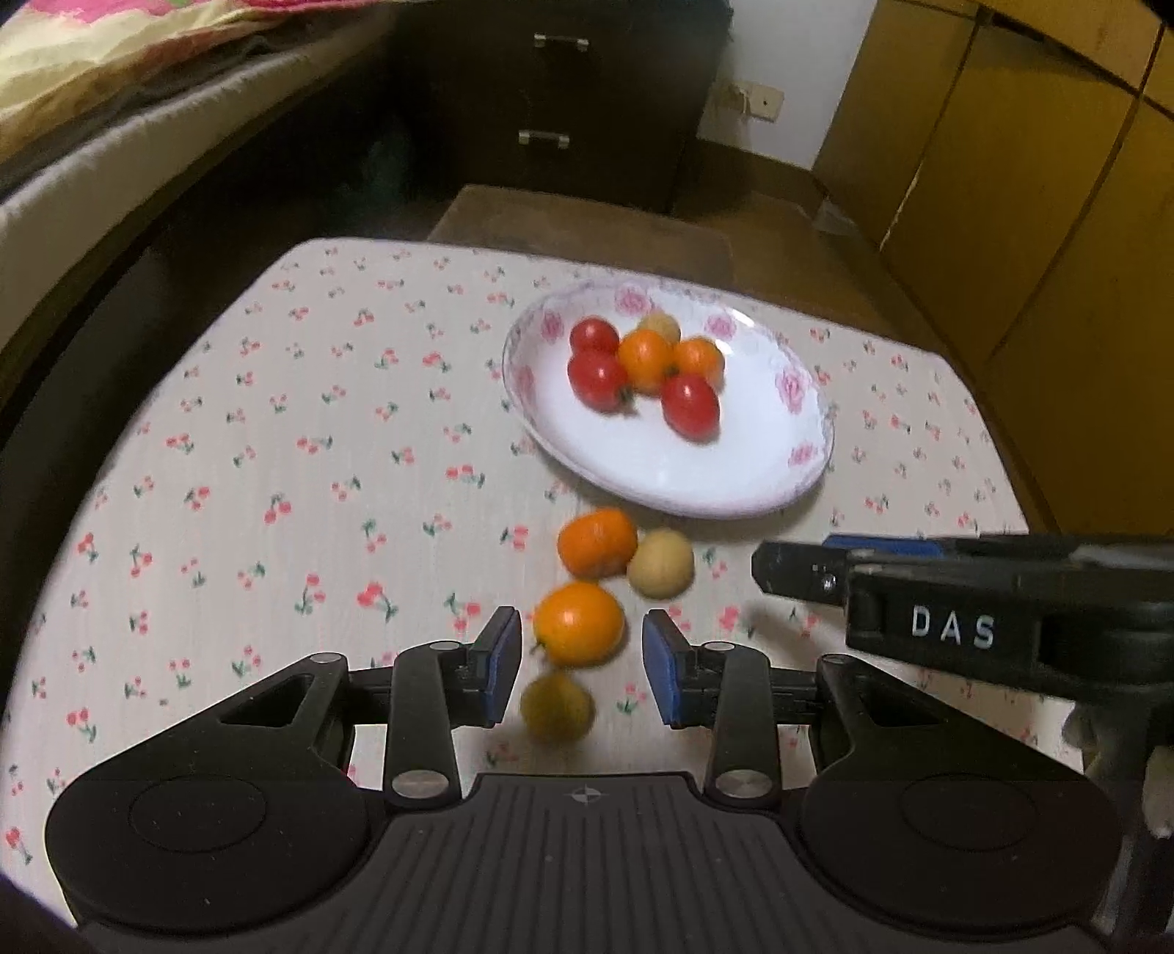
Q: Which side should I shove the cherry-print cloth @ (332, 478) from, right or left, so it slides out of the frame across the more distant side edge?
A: Left
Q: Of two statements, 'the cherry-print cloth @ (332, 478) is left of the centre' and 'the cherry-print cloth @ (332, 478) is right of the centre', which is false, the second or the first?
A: The second
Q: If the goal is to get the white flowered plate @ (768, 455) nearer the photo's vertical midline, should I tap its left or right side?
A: Right
